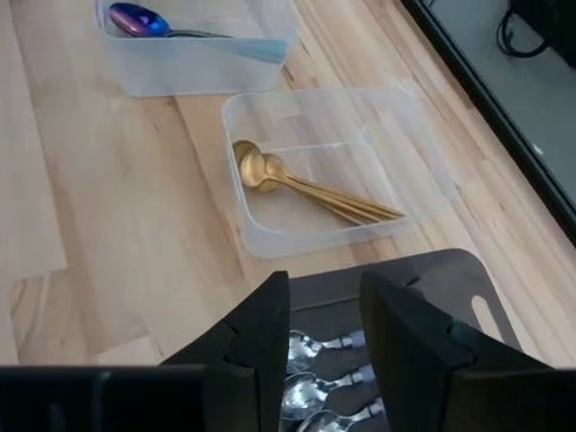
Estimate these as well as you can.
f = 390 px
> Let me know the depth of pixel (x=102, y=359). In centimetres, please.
Depth: 30.7 centimetres.
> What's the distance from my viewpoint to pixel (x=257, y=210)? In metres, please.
The depth is 0.396 metres.
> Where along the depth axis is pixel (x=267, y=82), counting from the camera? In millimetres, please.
Pixel (x=267, y=82) sits about 462 millimetres away.
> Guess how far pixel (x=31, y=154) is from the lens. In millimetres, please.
I'd say 372 millimetres.
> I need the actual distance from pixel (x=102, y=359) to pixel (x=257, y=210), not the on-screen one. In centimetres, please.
roughly 18.8 centimetres
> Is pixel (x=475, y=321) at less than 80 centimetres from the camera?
Yes.
